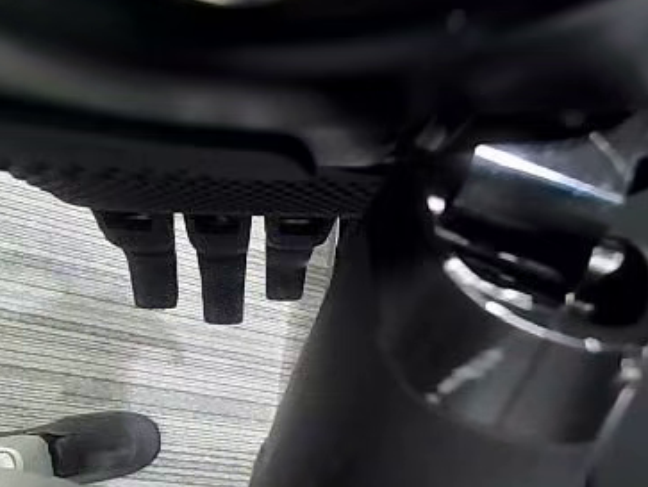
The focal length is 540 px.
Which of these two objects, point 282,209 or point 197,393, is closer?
point 282,209

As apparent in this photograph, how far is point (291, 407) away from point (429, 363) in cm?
3.6

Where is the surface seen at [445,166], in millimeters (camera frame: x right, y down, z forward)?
(14, -9, 69)

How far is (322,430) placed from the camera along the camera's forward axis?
8.7 cm

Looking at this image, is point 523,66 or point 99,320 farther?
point 99,320

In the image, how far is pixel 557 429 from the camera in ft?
0.23

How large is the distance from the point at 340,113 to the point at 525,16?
0.067ft

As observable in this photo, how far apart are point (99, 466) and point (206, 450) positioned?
148mm

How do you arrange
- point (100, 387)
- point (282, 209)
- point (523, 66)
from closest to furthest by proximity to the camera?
point (523, 66) < point (282, 209) < point (100, 387)

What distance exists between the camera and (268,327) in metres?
0.65

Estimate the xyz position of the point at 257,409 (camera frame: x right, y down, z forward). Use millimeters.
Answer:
(-79, 199, 627)

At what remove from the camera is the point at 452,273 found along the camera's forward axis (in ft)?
0.22

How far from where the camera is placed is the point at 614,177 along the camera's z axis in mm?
67

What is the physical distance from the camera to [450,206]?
6.9cm

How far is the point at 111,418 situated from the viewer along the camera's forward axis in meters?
0.52

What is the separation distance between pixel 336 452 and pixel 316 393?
1.0 centimetres

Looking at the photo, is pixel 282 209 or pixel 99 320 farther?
pixel 99 320

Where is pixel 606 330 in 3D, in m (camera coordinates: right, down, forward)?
(0.035, 0.011, 0.071)

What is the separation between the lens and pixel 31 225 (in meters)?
0.55

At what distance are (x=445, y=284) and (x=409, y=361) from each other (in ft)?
0.04

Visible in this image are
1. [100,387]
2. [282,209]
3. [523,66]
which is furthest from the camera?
[100,387]

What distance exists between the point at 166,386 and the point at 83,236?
189 mm

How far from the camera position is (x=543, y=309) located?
2.71 inches
